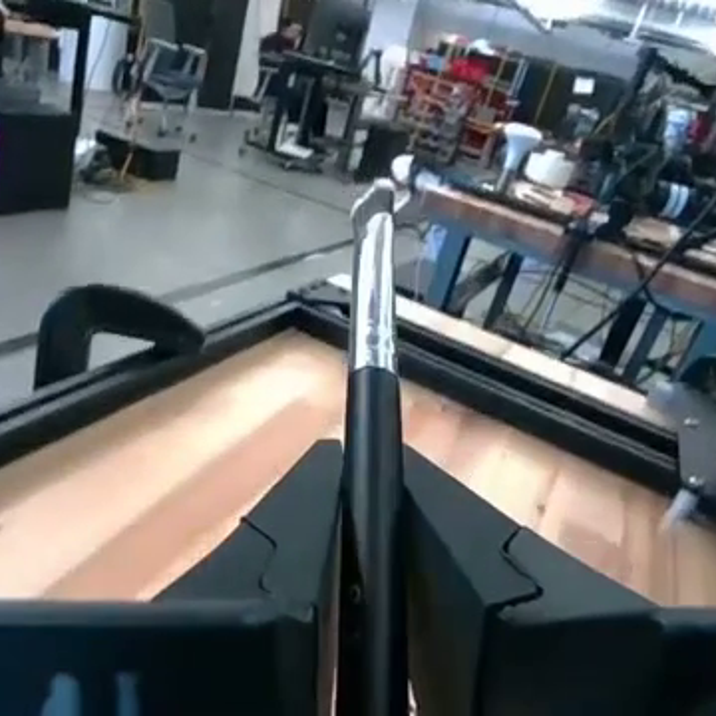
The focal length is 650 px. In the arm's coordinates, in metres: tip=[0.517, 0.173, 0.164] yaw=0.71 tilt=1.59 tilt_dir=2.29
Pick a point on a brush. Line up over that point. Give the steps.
Brush: pixel (370, 378)
Spot straight below the gripper: (374, 476)
Offset right in the picture ≈ -0.006 m
Offset up in the picture ≈ 0.000 m
Picture right, in the arm's axes = (cos(yaw), sin(yaw)) = (cos(0.71), sin(0.71)) = (0.758, 0.652)
Picture up, in the arm's axes = (-sin(yaw), cos(yaw)) = (-0.652, 0.758)
Move = offset right × picture right + offset up × picture up = -0.006 × (0.758, 0.652) + 0.000 × (-0.652, 0.758) = (-0.005, -0.004) m
Goal = tip + move = (0.517, 0.173) + (-0.005, -0.004) = (0.512, 0.169) m
Length of the move = √((-0.005)² + (-0.004)²) = 0.006 m
Lined up before the move (within 0.02 m)? 0.006 < 0.02, so yes
